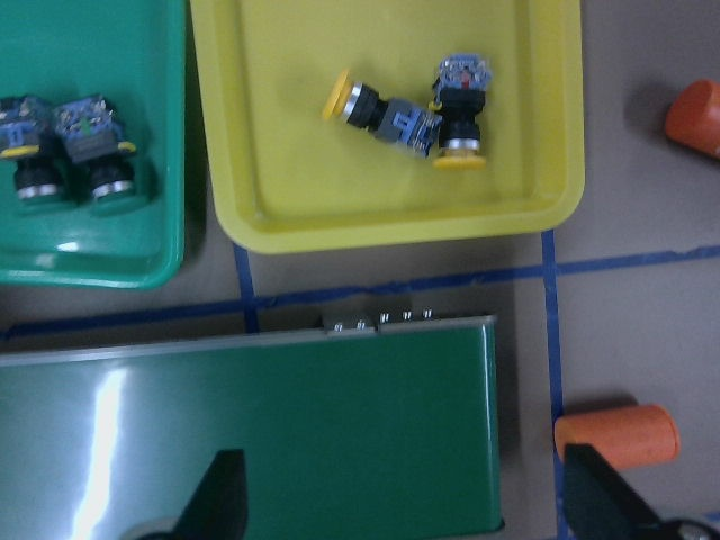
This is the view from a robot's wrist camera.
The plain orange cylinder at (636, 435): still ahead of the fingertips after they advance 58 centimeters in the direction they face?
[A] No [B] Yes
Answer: [A] No
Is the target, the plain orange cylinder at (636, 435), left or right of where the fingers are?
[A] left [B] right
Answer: [B] right
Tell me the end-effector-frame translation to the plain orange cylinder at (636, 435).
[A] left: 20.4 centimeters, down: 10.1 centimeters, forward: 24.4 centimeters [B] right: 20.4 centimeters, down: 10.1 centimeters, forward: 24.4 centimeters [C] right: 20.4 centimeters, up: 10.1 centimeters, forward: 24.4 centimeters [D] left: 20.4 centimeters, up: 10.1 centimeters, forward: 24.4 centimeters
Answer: [B] right: 20.4 centimeters, down: 10.1 centimeters, forward: 24.4 centimeters
